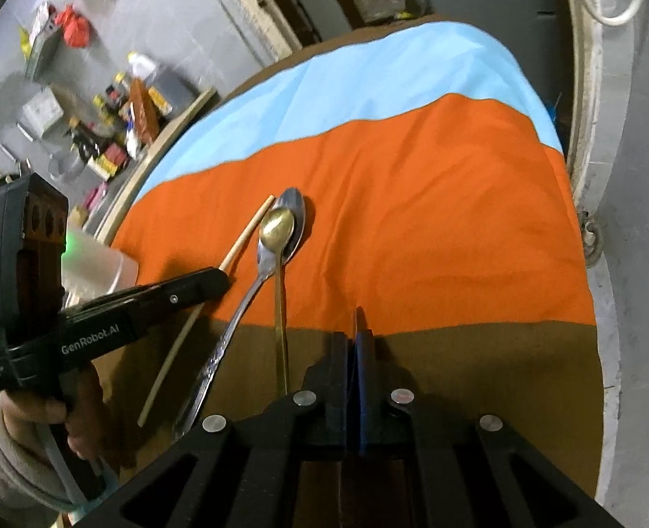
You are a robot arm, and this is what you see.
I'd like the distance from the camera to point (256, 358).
Approximately 139 mm.
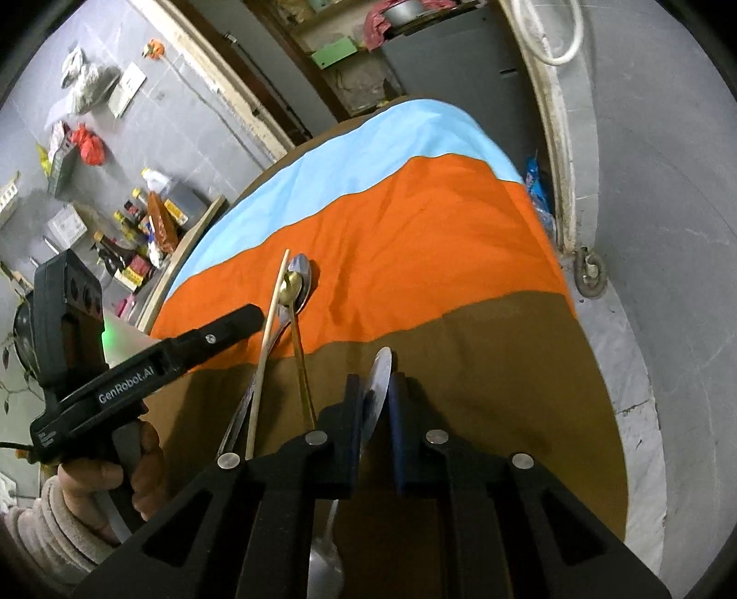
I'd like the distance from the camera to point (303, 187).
Approximately 304 mm.
